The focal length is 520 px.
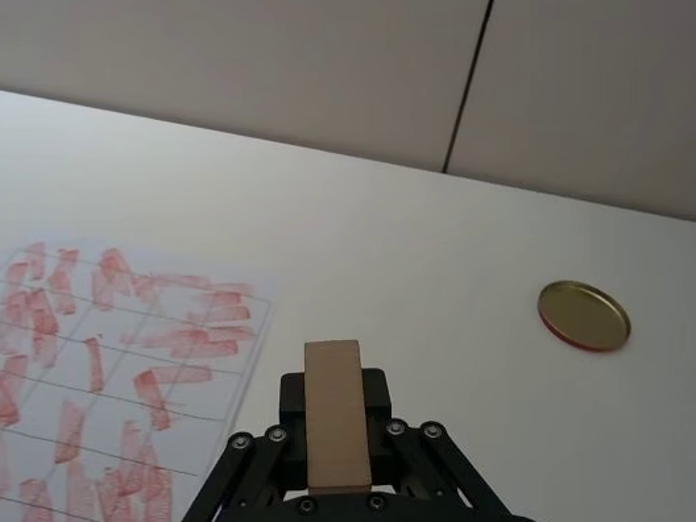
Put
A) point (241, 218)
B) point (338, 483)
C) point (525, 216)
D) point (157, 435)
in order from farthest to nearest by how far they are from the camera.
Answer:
point (525, 216) → point (241, 218) → point (157, 435) → point (338, 483)

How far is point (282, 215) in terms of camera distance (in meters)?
0.44

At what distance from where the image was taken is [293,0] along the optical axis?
17.52 inches

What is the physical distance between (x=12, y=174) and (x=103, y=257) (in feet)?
0.46

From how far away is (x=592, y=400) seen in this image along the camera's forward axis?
35.1 centimetres

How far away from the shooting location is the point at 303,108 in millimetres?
506

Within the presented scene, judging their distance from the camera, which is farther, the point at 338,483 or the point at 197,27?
the point at 197,27

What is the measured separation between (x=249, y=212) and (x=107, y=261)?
0.12 m

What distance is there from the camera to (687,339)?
402mm

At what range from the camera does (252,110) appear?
1.686 ft

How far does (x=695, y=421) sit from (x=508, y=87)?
30.0 cm

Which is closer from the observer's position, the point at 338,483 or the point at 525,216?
the point at 338,483

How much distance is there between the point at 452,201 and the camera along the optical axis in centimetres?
49.0

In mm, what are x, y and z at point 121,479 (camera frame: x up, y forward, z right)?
(-116, 269, -120)

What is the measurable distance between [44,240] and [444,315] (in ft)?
1.01

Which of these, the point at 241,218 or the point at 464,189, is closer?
the point at 241,218

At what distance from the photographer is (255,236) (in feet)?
1.37

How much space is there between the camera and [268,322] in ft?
1.17

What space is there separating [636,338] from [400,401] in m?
0.20

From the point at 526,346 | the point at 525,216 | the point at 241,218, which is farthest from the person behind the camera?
the point at 525,216

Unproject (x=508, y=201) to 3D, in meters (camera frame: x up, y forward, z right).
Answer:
(0.057, 0.501, 0.152)

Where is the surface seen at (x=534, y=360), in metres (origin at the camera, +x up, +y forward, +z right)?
(-0.069, 0.367, 0.129)

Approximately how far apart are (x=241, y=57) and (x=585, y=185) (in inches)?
14.07
